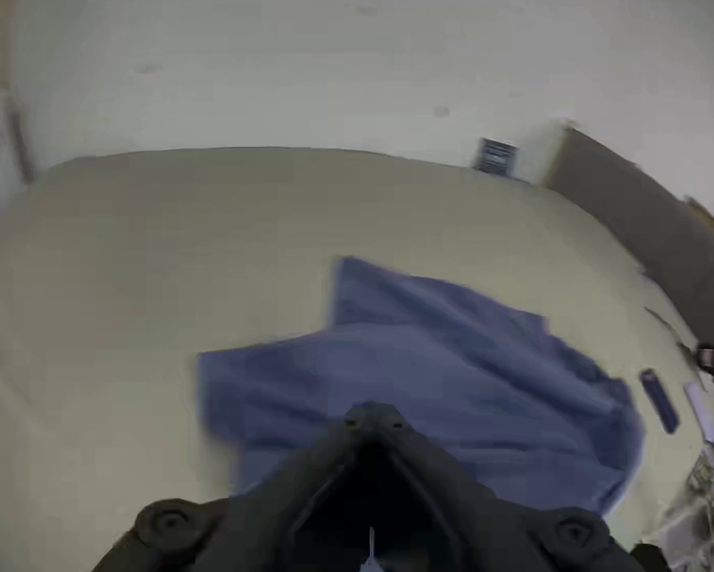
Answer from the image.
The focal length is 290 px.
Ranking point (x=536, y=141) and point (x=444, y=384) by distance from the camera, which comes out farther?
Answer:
Point (x=536, y=141) is more distant.
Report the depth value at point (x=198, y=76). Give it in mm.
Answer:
It's about 661 millimetres away.
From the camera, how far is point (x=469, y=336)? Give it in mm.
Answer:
Estimated at 374 millimetres.
